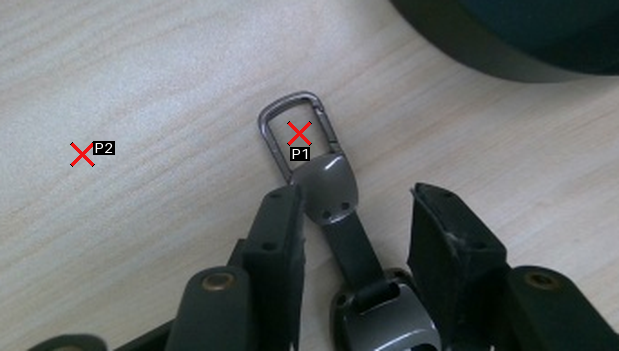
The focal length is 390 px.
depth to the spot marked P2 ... 4.8 in
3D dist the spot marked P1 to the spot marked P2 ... 2.6 in
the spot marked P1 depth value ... 5.1 in
